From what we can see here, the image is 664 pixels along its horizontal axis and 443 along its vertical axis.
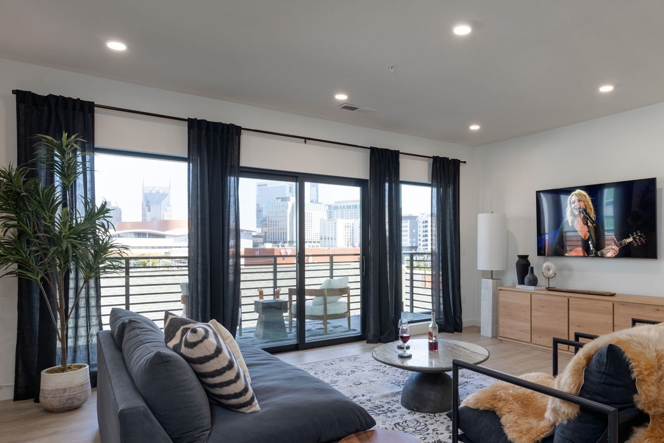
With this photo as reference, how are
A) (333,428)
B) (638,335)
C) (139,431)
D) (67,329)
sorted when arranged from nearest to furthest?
(638,335), (139,431), (333,428), (67,329)

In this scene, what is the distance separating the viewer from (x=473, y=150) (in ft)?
21.2

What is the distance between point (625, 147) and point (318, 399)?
424cm

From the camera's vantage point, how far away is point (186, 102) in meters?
4.77

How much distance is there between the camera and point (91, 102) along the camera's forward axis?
171 inches

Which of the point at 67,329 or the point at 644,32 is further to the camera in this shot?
the point at 67,329

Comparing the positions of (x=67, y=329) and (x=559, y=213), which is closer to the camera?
(x=67, y=329)

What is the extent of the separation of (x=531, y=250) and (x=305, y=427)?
4.47m

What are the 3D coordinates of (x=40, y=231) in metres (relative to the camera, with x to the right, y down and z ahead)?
(-2.01, 0.09, 3.72)

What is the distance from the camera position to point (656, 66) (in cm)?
334

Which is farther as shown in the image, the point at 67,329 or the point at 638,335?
the point at 67,329

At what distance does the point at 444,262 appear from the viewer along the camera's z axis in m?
5.92

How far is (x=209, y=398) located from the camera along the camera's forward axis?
216cm

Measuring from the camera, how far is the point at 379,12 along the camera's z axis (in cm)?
292

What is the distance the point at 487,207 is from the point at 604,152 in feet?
6.09

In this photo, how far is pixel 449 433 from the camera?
2.76 metres

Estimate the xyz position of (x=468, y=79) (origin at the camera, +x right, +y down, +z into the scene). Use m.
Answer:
(1.18, -1.20, 3.87)

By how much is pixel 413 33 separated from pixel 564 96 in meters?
1.93

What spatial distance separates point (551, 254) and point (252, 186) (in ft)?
11.5

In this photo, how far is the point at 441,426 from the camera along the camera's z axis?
2.84 meters

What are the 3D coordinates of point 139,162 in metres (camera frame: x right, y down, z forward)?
(-1.68, -0.51, 4.63)

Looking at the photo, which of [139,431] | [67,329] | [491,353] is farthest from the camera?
[491,353]

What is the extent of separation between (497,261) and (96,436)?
4.41 m
